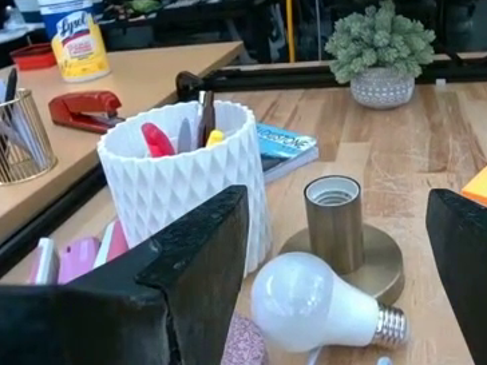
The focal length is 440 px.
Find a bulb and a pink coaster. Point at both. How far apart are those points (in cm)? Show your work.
Bulb: at (315, 312), depth ≈ 24.0 cm
Pink coaster: at (252, 349), depth ≈ 23.8 cm
Offset across the image ≈ 4.0 cm
Depth offset = 24.0 - 23.8 = 0.2 cm
Distance = √(offset across the image² + depth offset²) = √(4.0² + 0.2²) = 4.0 cm
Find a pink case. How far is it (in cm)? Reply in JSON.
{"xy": [79, 254], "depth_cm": 35.3}
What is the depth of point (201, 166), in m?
0.288
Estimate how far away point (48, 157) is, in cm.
58.3
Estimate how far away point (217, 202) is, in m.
0.095
